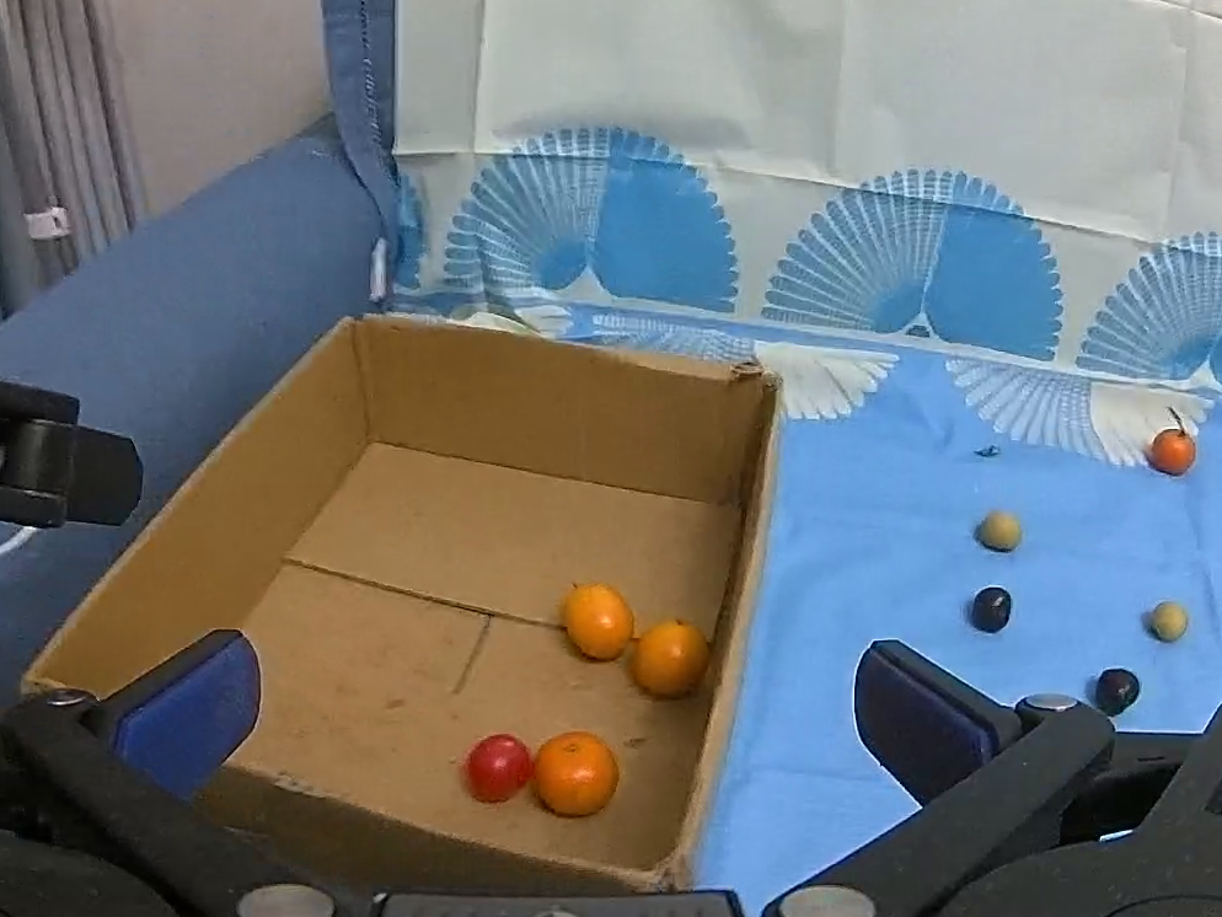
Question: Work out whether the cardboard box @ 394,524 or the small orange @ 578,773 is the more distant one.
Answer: the cardboard box

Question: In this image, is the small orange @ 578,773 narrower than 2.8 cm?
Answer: no

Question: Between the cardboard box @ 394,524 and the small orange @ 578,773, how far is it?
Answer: approx. 23.6 cm

